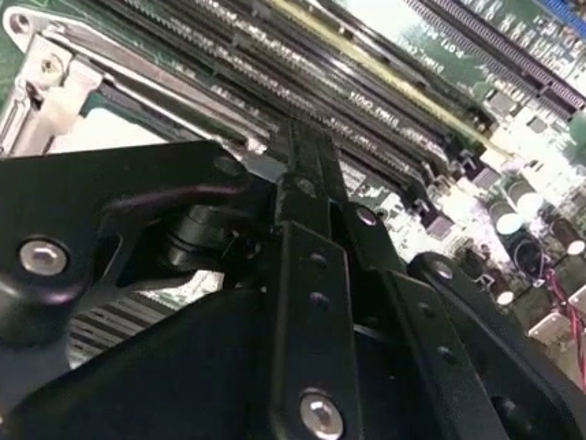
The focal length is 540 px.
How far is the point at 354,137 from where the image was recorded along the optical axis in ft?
0.561

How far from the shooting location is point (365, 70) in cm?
15.7

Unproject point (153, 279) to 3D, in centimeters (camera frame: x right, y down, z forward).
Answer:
(-2.7, 1.1, 10.5)

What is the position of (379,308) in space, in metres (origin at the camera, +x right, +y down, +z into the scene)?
(0.015, 0.016, 0.099)

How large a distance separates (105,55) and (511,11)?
116mm

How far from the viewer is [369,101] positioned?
16.3 centimetres

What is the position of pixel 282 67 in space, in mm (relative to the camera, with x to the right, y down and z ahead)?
(-3, -44, 155)

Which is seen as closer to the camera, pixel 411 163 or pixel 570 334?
pixel 411 163

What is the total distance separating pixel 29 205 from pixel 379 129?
0.114 meters

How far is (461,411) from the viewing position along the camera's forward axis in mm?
76

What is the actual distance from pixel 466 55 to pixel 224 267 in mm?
98

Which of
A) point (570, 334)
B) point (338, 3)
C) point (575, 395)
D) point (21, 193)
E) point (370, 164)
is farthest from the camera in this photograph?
point (570, 334)

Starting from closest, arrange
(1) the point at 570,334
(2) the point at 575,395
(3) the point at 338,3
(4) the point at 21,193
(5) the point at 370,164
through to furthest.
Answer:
(4) the point at 21,193
(2) the point at 575,395
(3) the point at 338,3
(5) the point at 370,164
(1) the point at 570,334

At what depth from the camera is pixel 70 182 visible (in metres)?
0.084

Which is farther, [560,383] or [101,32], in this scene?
[101,32]

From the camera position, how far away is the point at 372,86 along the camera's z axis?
16.0cm

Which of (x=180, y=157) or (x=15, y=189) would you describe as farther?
(x=180, y=157)

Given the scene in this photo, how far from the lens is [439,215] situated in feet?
0.545

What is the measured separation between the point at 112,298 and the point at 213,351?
1.31 inches

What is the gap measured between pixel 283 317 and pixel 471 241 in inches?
5.36

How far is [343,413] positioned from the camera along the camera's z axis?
0.221ft

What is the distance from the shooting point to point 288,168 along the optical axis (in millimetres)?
135

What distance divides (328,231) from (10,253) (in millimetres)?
61
